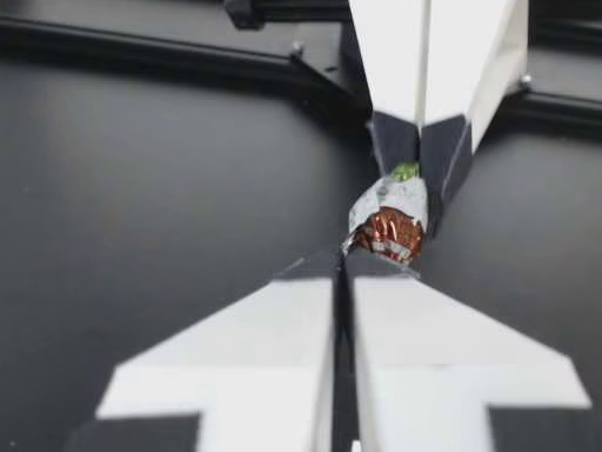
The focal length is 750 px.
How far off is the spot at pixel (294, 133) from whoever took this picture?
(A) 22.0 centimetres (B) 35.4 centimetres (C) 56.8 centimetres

C

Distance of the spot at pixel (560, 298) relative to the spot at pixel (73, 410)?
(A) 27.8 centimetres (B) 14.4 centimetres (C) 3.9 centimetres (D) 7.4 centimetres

A

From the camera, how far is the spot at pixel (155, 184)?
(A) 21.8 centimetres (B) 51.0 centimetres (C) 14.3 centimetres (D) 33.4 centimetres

B

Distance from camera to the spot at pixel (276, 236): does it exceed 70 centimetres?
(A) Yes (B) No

B

